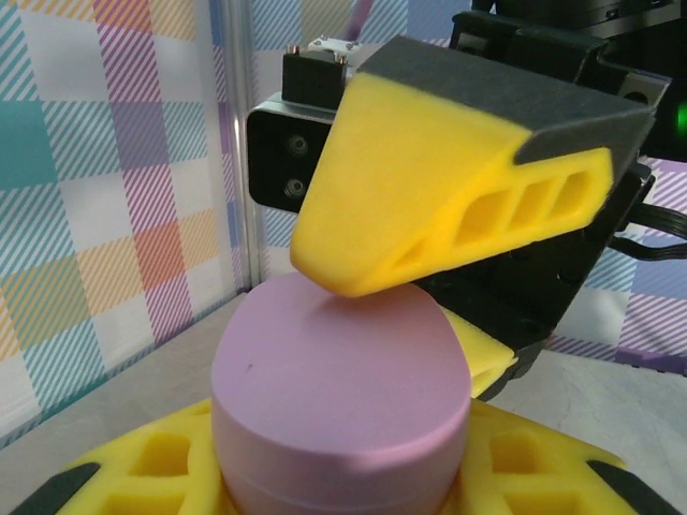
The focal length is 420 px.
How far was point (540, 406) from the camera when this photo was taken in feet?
1.616

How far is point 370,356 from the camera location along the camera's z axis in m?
0.063

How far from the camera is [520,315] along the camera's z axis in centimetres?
13.1

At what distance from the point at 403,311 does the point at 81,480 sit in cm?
5.3

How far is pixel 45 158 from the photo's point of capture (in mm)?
469

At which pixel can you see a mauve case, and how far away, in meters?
(341, 392), 0.057 meters

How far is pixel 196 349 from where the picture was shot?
618mm

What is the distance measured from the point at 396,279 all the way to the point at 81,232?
0.557m

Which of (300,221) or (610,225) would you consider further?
(610,225)

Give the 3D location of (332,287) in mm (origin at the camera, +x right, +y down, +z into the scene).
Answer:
(-1, 5, 71)

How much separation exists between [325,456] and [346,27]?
719 mm

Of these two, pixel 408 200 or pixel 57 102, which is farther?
pixel 57 102

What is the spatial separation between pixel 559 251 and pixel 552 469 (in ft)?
0.254

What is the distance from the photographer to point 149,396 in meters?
0.515

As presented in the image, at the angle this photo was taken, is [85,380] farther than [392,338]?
Yes

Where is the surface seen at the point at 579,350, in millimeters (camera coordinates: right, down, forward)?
(384, 145, 663)

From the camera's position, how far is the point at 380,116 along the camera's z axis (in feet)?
0.235

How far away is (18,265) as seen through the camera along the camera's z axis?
0.455m
